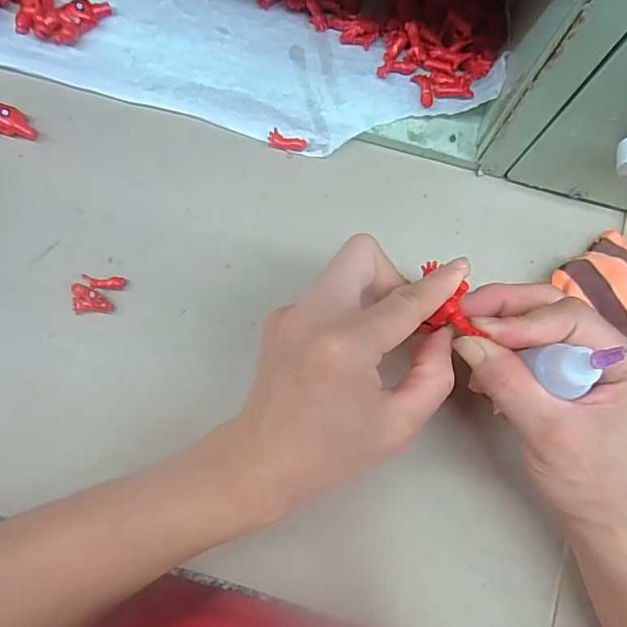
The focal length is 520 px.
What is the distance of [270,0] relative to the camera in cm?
31.8

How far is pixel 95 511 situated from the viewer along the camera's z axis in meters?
0.237

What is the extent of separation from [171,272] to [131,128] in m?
0.097

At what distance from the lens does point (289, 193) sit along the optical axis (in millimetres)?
318

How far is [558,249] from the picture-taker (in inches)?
12.56

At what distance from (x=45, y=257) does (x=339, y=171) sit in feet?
0.600

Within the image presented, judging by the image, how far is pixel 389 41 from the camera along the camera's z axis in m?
0.312

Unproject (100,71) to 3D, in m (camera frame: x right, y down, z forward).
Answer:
(-0.130, -0.148, 0.317)

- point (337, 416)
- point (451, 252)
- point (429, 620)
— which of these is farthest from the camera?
point (451, 252)

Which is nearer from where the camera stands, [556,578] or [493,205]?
[556,578]

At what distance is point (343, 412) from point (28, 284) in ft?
0.683

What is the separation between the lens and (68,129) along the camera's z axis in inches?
12.59

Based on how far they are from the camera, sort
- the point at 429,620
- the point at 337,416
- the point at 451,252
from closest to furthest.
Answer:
1. the point at 337,416
2. the point at 429,620
3. the point at 451,252

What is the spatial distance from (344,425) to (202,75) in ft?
0.761

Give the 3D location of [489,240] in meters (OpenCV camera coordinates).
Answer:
(0.108, -0.045, 0.318)

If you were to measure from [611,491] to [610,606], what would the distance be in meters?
0.071

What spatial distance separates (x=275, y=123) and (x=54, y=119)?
0.136 metres

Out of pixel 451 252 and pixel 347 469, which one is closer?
pixel 347 469

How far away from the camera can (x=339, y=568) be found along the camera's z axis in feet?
0.936

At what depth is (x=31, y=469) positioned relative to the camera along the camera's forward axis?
28.7cm

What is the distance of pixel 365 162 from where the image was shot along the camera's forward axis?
1.058 feet

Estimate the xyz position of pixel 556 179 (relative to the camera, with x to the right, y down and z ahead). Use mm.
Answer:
(145, -80, 309)

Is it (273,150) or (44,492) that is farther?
(273,150)
